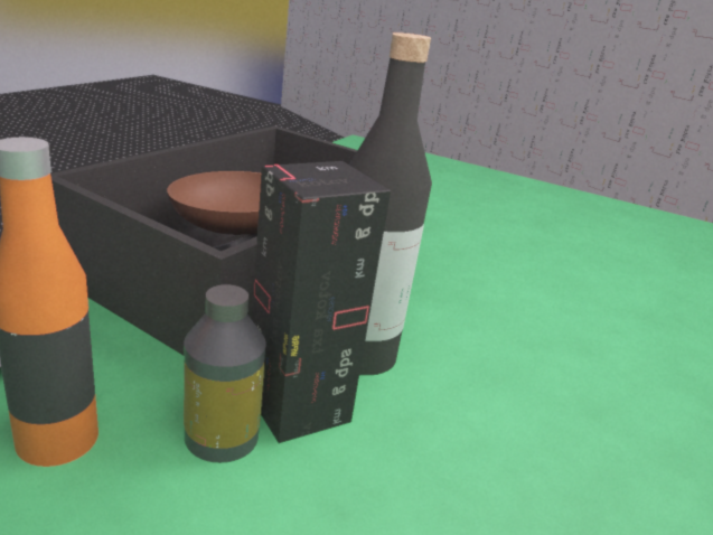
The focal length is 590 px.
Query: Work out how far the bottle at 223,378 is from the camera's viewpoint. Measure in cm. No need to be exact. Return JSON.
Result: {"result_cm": 41}
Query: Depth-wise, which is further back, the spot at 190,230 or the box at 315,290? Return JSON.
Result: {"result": "spot at 190,230"}
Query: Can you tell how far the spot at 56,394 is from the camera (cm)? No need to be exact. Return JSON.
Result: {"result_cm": 39}
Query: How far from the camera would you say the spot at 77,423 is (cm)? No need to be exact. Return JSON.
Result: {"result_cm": 41}
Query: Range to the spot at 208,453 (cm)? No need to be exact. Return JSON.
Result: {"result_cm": 44}
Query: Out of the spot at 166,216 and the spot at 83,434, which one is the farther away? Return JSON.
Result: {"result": "spot at 166,216"}
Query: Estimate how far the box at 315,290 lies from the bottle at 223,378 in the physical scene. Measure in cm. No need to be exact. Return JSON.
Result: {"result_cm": 9}
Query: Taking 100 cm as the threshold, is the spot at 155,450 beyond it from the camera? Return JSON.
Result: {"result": false}
